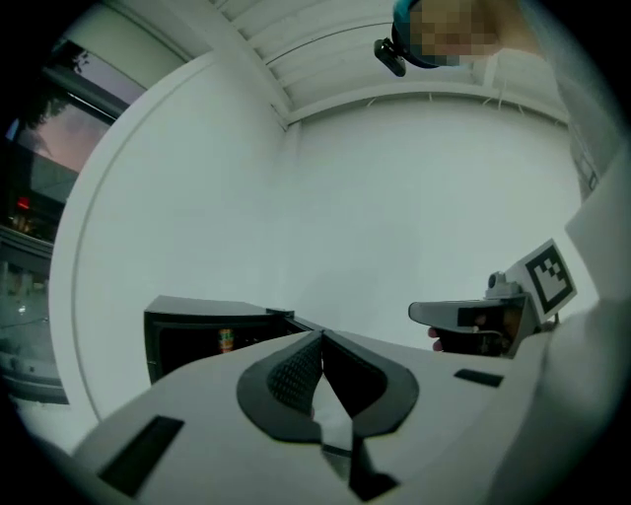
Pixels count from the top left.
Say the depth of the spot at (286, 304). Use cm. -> 86.4 centimetres.
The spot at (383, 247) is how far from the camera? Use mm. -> 712 millimetres.
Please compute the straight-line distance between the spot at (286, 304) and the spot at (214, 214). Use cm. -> 64.1 centimetres.
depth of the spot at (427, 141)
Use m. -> 0.697 metres.
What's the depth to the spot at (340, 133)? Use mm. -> 984 millimetres.
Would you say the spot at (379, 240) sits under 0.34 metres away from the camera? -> No.
